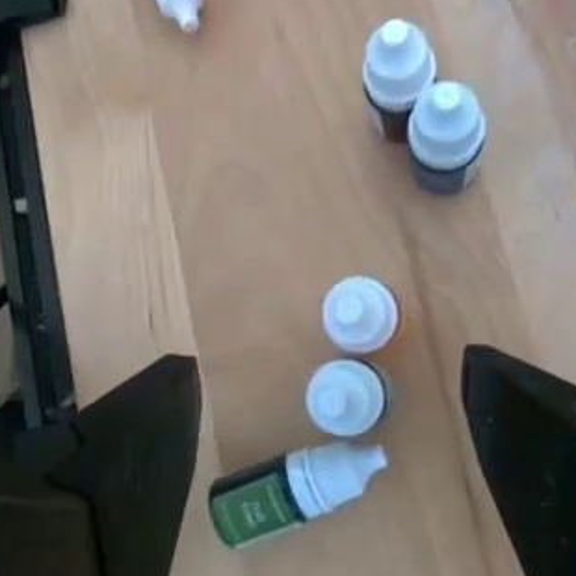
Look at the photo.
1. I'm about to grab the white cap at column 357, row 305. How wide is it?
1.7 centimetres
